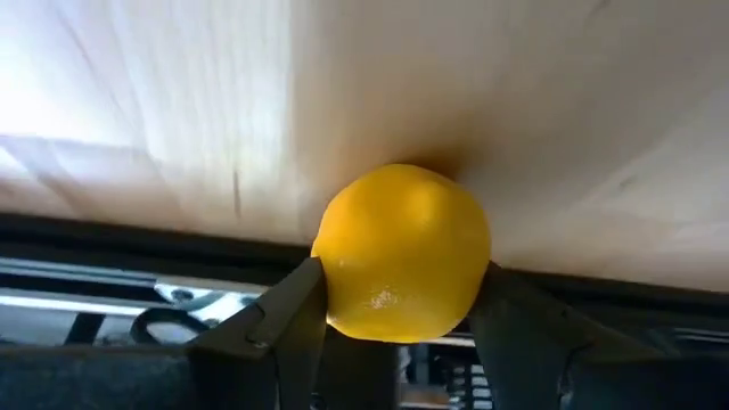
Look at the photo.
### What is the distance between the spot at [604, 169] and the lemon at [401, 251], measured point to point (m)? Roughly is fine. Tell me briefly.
Looks like 0.07 metres.

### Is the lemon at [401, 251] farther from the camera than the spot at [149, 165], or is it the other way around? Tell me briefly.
The farther one is the spot at [149, 165].

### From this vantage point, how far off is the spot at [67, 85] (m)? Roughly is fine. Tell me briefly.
Maybe 0.09 metres.

